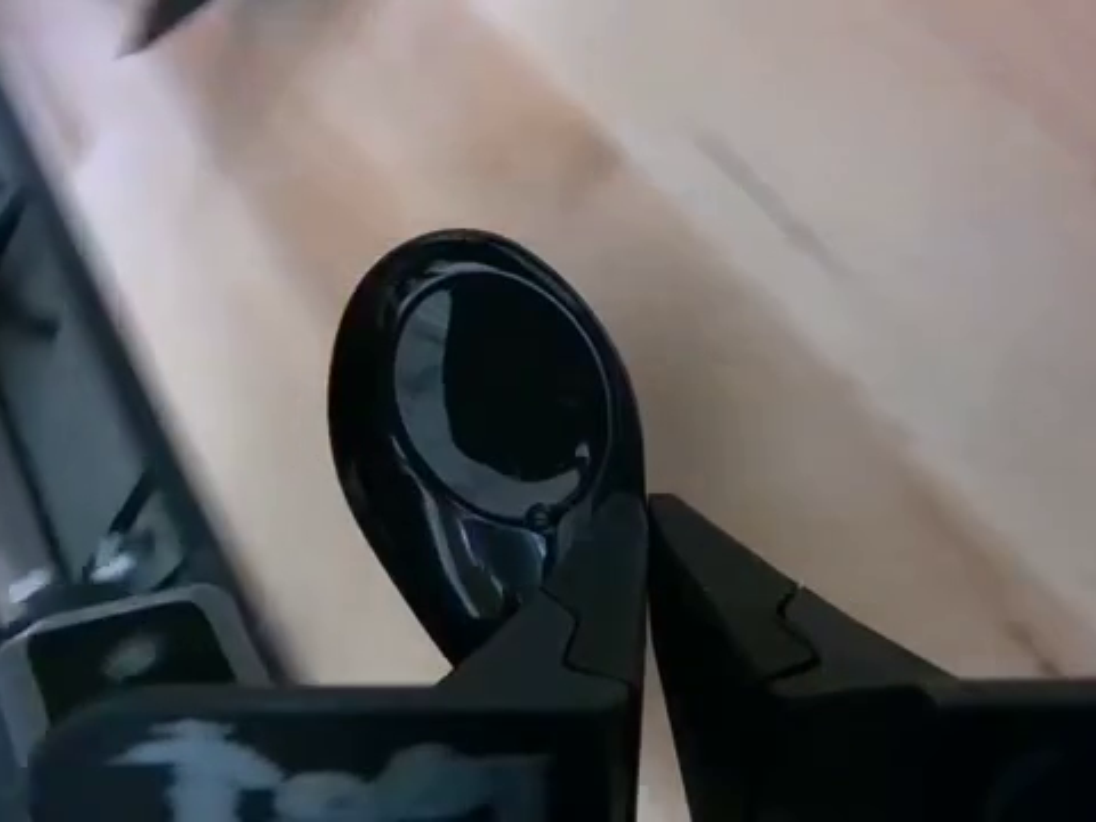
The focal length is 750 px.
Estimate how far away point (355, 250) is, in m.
0.171
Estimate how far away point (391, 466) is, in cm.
11.2
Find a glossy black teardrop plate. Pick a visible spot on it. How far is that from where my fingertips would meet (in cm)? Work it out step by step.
Where the fingertips would meet: at (664, 533), depth: about 10.9 cm
Glossy black teardrop plate: at (485, 414), depth: about 10.9 cm
Ahead = object depth - fingertip depth = 10.9 - 10.9 = 0.0 cm
Right of the fingertips: about -2.6 cm
Down from the fingertips: about -1.7 cm
Straight-line distance = sqrt(ahead^2 + right^2 + down^2) = sqrt(0.0^2 + (-2.6)^2 + (-1.7)^2) = 3.1 cm
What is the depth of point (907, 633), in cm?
10.3
